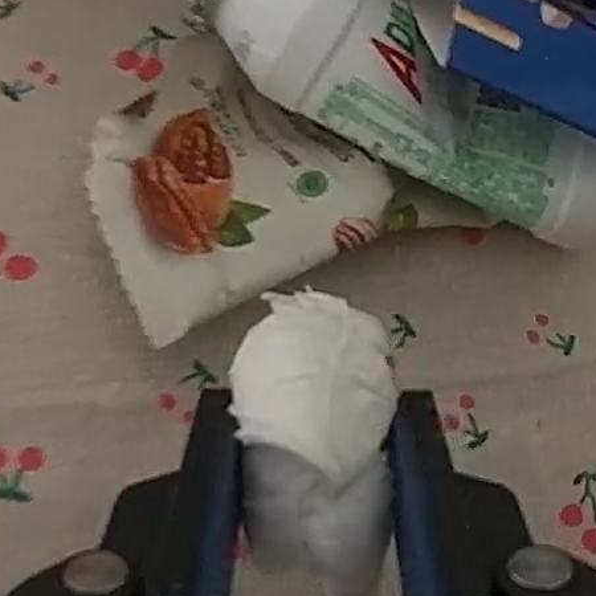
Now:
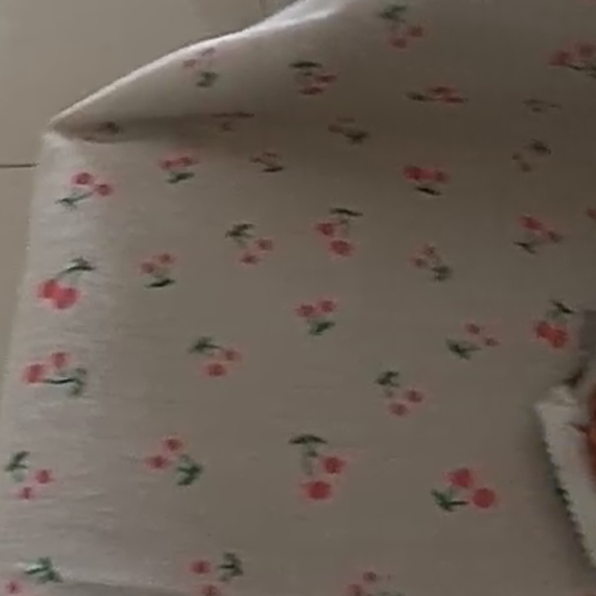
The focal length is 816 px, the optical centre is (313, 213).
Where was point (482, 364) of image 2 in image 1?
[36, 106]
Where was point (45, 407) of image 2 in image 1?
out of view
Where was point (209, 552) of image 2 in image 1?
out of view
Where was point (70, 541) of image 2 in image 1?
out of view
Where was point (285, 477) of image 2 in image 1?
out of view
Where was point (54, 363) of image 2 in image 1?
out of view
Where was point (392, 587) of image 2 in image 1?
out of view
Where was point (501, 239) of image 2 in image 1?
out of view
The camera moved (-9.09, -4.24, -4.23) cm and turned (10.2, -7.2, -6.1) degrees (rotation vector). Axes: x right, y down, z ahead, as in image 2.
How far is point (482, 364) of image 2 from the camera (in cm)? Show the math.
Match in image 1: (36, 106)
Lens distortion: too large to triangulate
Depth by eye ≈ 23.8 cm
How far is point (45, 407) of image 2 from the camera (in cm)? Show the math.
Match in image 1: out of view, so can't triangulate
Depth by eye ≈ 20.3 cm
